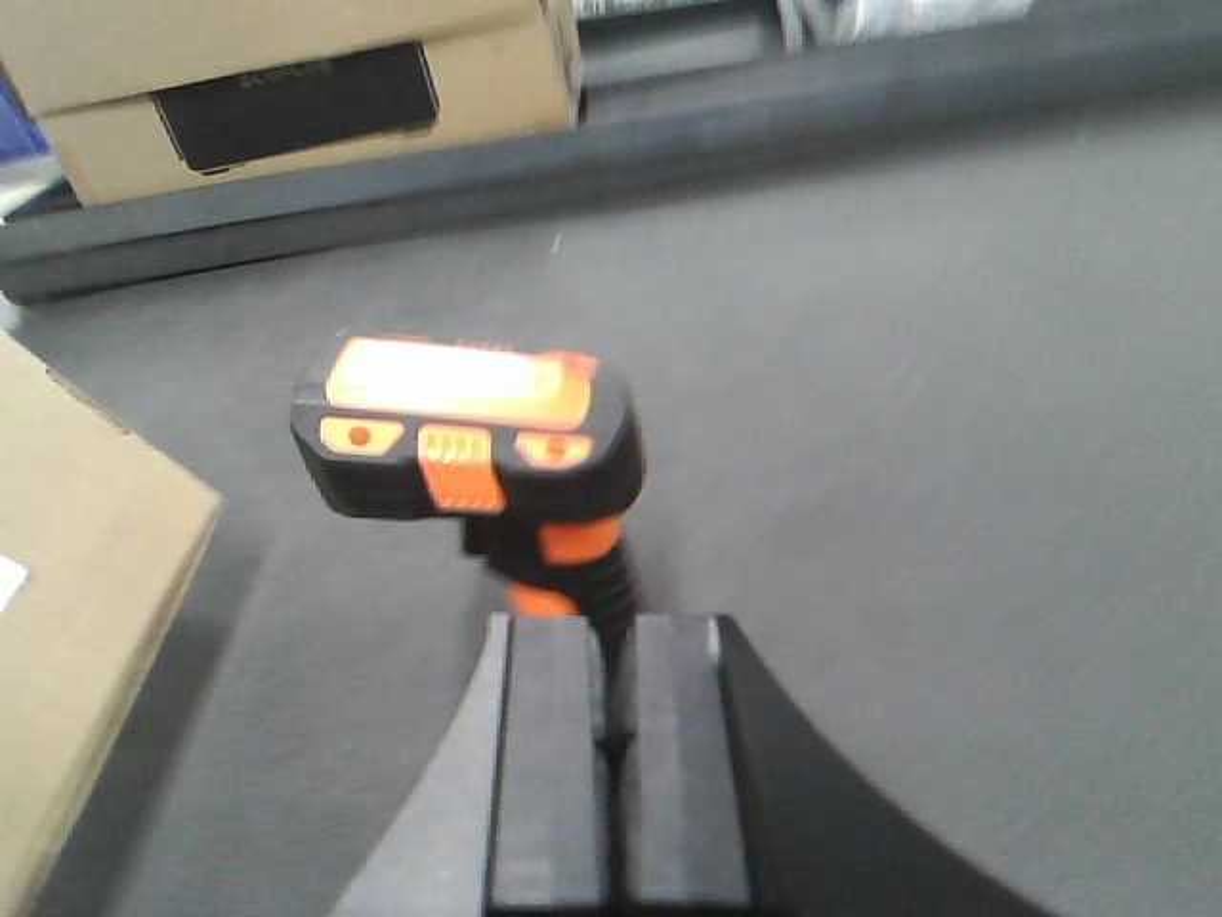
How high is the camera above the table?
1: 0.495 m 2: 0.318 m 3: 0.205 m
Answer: 2
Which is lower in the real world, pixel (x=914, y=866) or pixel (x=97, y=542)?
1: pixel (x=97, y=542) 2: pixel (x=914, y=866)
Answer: 1
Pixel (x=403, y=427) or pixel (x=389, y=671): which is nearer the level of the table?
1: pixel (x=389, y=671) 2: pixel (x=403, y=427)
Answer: 1
